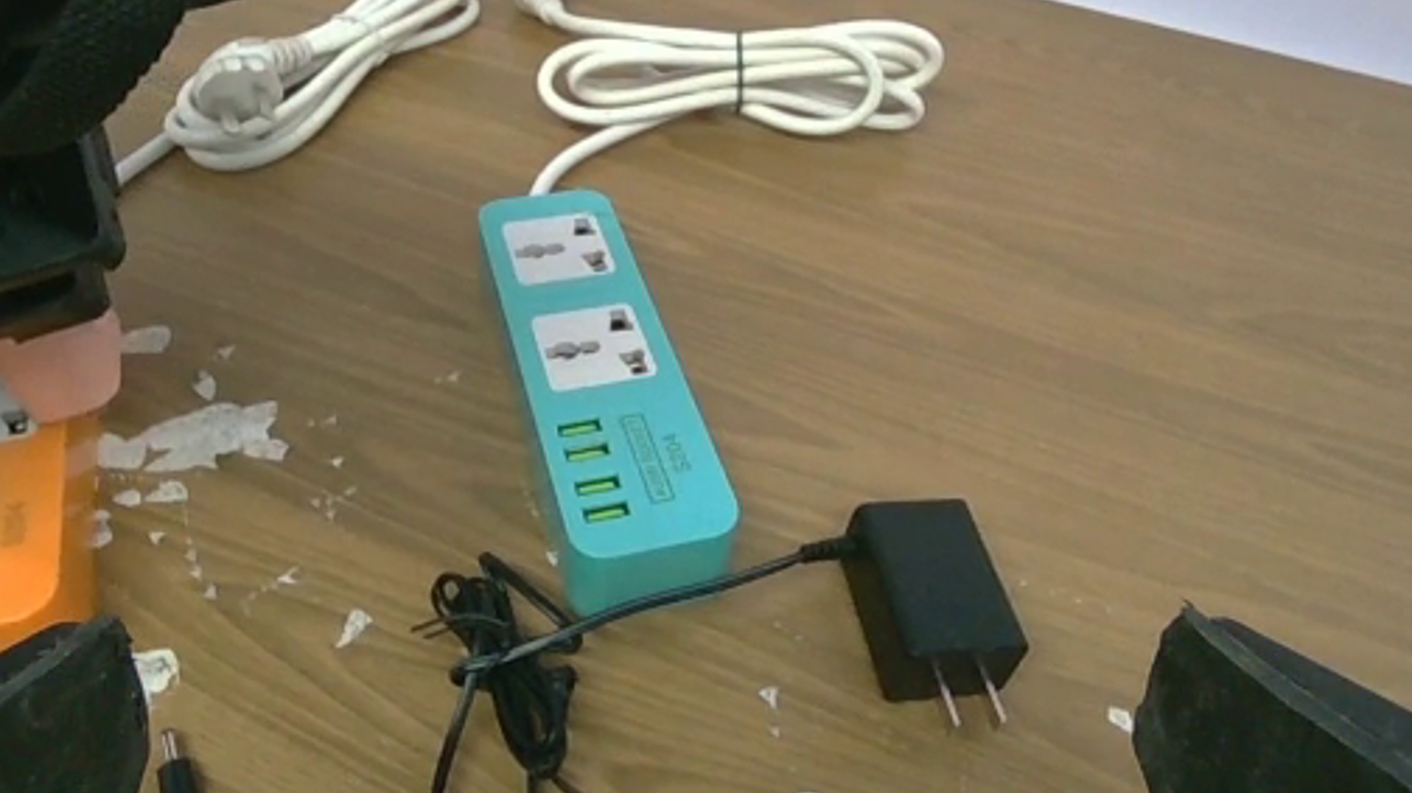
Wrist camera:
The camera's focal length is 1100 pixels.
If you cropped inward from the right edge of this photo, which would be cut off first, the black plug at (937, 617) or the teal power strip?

the black plug

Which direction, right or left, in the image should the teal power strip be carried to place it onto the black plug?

right

